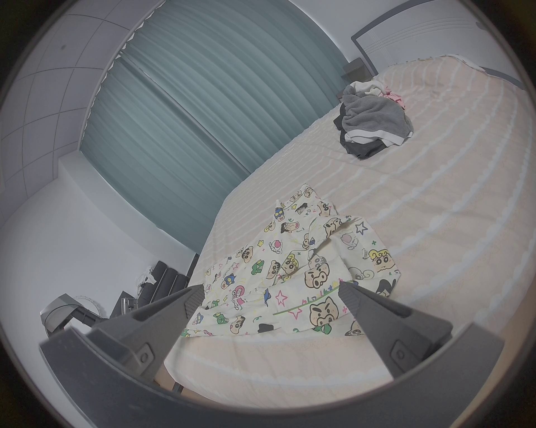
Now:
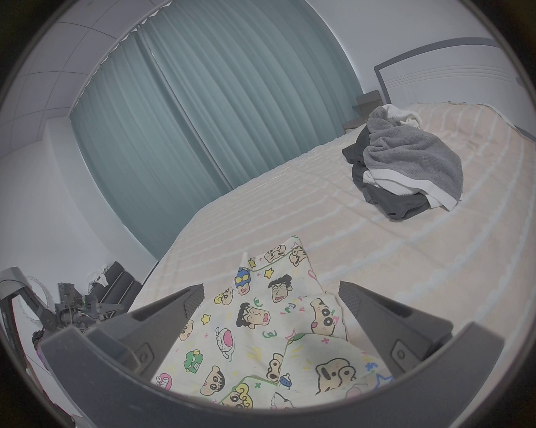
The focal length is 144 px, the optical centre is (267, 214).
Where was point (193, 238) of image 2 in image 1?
[231, 214]
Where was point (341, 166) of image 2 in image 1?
[333, 134]
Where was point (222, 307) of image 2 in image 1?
[270, 232]
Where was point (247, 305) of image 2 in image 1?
[285, 223]
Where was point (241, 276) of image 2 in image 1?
[278, 212]
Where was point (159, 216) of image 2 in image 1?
[190, 212]
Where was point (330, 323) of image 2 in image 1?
[327, 209]
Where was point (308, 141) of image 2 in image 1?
[308, 117]
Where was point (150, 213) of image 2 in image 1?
[182, 211]
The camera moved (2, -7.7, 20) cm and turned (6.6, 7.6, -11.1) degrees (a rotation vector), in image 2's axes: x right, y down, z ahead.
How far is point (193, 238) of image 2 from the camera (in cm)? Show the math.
In image 1: (231, 214)
Lens distortion: too large to triangulate
Depth by eye ≈ 69.9 cm
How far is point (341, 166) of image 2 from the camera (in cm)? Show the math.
In image 1: (333, 134)
Lens distortion: too large to triangulate
Depth by eye ≈ 50.3 cm
